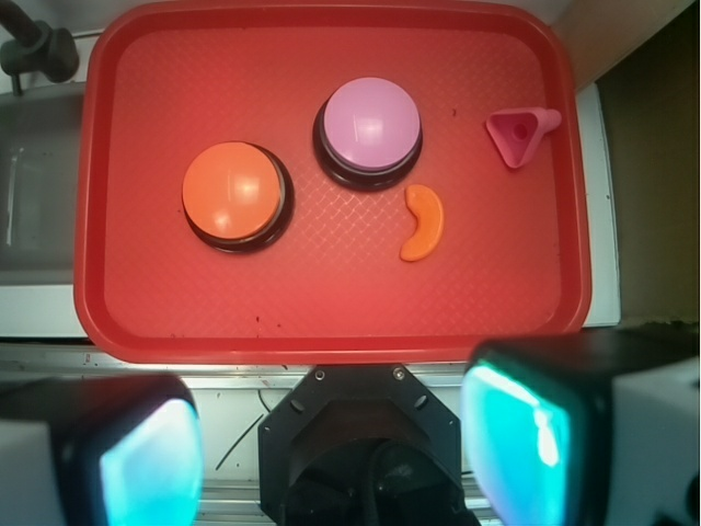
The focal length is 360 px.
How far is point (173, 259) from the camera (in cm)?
28.8
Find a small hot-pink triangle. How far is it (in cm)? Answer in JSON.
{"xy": [520, 133], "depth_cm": 28.6}
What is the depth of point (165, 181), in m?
0.291
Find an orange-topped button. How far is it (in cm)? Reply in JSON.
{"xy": [233, 192], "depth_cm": 25.5}
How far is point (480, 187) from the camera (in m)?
0.296
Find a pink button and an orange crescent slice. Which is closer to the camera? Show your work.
Pink button: pixel (370, 124), depth ≈ 26.1 cm
Orange crescent slice: pixel (422, 221), depth ≈ 28.8 cm
Comparison: 26.1 < 28.8
Answer: pink button
